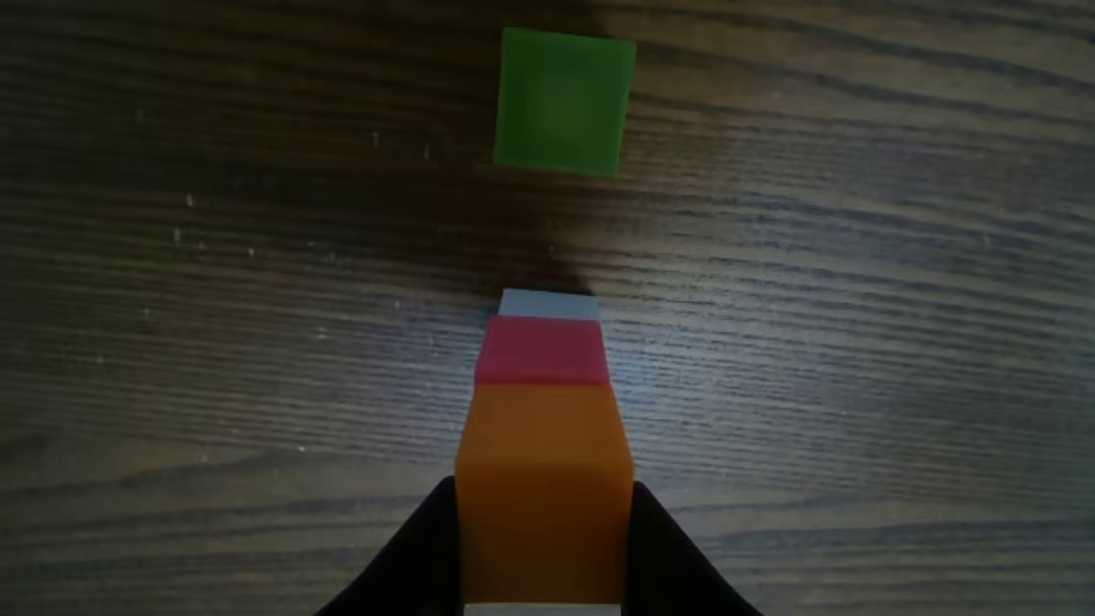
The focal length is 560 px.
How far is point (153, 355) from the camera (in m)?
0.163
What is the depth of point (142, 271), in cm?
15.3
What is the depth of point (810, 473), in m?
0.172
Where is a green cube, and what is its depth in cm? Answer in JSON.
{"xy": [568, 71], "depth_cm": 10.8}
